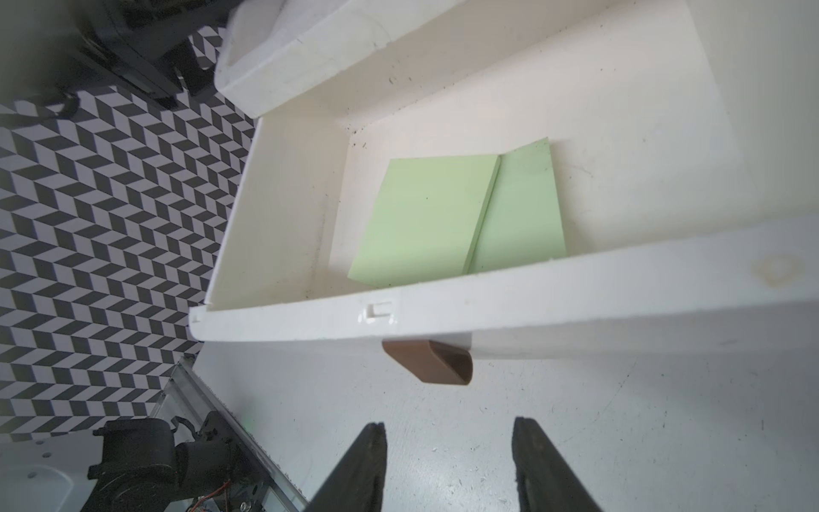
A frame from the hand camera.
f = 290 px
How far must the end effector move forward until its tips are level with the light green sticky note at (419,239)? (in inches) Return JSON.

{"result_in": 3}

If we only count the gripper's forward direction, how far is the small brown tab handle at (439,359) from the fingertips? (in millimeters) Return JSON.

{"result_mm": 13}

